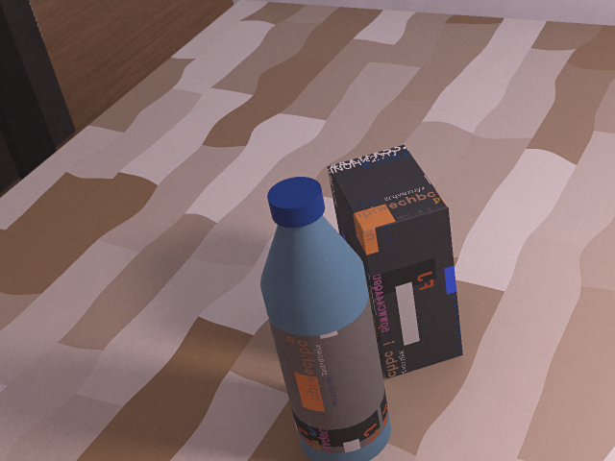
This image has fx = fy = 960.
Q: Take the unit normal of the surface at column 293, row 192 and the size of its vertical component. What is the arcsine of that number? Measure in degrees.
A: 90 deg
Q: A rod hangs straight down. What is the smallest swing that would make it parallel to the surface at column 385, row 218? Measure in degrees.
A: 89 deg
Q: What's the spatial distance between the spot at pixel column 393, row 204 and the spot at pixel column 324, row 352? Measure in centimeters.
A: 11 cm
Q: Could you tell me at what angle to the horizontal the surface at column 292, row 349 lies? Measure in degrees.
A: 90 deg
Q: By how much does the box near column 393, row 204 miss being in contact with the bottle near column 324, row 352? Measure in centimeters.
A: 2 cm
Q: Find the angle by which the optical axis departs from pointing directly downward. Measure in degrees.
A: 54 deg
